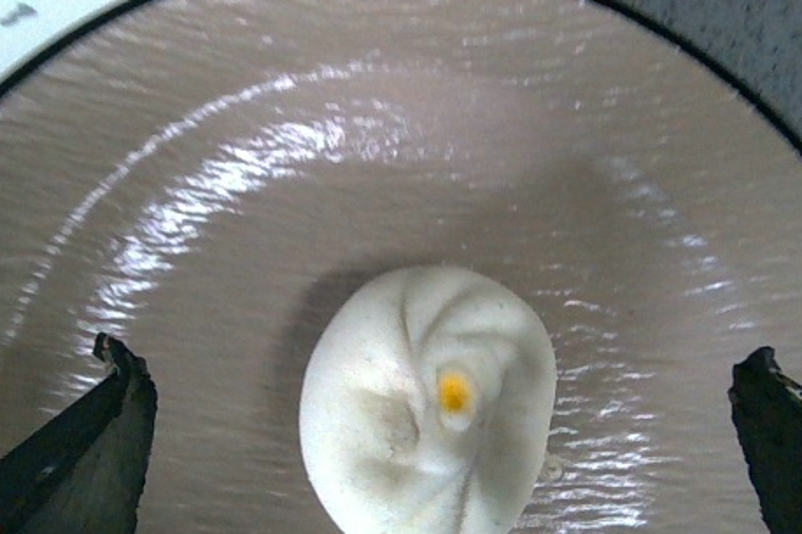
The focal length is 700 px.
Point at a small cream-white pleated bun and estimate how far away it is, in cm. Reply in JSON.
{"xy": [429, 421], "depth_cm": 12.5}
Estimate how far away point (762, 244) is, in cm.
15.2
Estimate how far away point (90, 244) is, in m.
0.148
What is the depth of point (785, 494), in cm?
8.8
